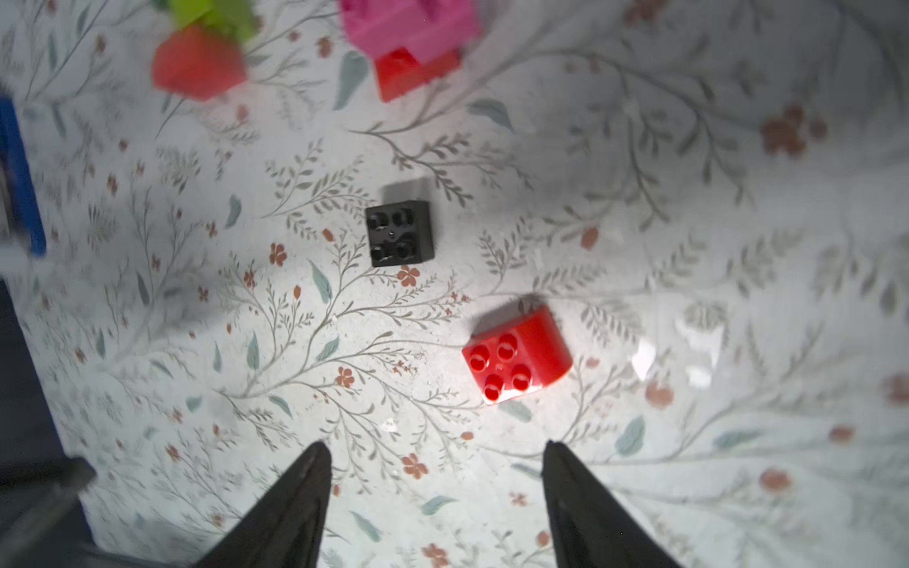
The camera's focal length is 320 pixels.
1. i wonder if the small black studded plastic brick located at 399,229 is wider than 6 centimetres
no
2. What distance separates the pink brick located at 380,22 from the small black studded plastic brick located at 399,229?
Roughly 8.6 centimetres in a straight line.
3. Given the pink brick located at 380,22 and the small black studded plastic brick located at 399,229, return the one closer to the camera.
The nearer one is the pink brick.
